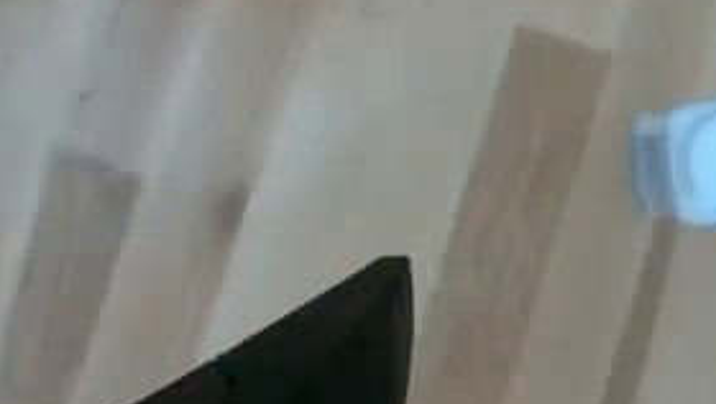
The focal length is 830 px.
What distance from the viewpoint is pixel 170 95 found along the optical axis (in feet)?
1.249

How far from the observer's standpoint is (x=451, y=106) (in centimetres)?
37.5

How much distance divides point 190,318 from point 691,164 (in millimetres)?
223

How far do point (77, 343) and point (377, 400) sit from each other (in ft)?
1.049

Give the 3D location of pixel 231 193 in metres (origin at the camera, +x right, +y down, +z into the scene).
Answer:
(-0.052, -0.004, 0.381)

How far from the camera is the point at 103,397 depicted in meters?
0.388

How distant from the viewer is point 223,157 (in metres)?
0.381

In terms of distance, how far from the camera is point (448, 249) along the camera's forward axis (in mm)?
378

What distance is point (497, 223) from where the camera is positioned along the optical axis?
0.376 m

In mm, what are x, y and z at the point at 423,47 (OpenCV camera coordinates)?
(30, -70, 374)

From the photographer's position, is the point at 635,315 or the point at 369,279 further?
the point at 635,315

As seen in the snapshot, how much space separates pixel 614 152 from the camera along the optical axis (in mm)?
372

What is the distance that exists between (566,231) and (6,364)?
0.805ft

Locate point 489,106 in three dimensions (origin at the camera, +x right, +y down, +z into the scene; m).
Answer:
(0.061, -0.044, 0.374)

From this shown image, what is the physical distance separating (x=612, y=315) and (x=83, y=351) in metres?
0.231

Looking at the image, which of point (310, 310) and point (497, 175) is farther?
point (497, 175)

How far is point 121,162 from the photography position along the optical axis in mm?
383

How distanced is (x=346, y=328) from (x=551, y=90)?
308 mm

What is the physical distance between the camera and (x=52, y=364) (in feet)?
1.274

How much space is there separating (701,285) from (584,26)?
13.5cm
